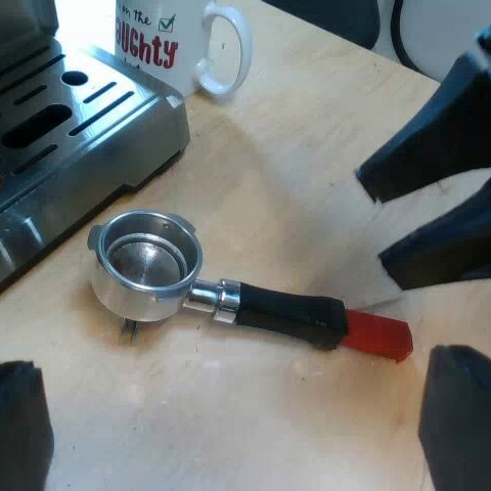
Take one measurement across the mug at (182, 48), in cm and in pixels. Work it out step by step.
Physical size ≈ 11.4 cm
Edges: (116, 48), (251, 48)
Size in pixels = 251 − 116 = 135 px
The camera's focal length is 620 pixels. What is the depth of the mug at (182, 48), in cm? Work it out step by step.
Depth = focal length × physical size ÷ size in pixels = 620 × 11.4 ÷ 135 = 52.4 cm
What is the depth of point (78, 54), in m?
0.466
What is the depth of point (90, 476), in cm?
32.5
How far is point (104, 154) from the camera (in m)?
0.405
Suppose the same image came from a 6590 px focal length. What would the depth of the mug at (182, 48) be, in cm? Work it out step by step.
Depth = focal length × physical size ÷ size in pixels = 6590 × 11.4 ÷ 135 = 556.5 cm
